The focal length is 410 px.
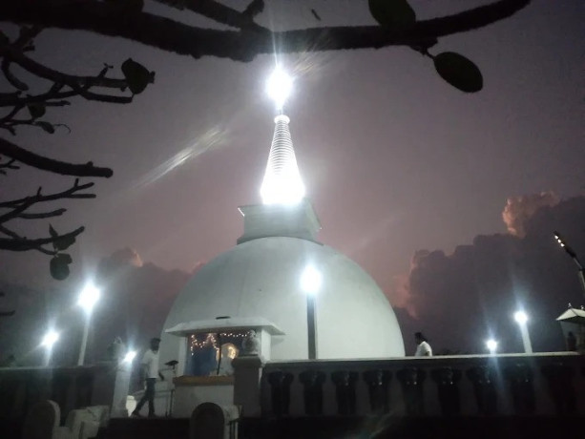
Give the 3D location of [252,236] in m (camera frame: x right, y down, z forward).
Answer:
(-2.12, 0.88, 21.89)

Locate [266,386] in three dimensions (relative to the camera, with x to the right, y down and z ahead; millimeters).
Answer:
(-575, 3736, 9234)

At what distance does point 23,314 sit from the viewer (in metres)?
35.1

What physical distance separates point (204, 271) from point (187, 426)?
10702 mm

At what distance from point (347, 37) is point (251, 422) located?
8.67 m

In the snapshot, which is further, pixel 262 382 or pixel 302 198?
pixel 302 198

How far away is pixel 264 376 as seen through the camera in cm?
933

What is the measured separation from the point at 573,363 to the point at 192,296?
1351 centimetres

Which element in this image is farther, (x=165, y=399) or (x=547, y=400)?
(x=165, y=399)

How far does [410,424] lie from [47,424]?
651 centimetres

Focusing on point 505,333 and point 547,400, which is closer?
point 547,400

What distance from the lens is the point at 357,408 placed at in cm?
856

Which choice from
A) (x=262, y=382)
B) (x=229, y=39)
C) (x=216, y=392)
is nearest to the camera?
(x=229, y=39)

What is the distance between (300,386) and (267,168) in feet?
51.9

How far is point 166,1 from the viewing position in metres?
1.68

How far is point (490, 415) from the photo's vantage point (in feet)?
24.5

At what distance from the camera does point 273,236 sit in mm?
21484

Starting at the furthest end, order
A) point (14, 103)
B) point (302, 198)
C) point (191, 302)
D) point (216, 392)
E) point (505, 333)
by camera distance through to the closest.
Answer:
point (505, 333), point (302, 198), point (191, 302), point (216, 392), point (14, 103)

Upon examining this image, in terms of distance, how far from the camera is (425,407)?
8258mm

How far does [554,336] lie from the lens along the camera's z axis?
33031 mm

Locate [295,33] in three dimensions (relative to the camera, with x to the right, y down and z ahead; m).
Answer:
(0.01, -0.73, 1.62)

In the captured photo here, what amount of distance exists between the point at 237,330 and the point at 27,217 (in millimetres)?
11357

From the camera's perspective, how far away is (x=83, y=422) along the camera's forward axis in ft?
26.3
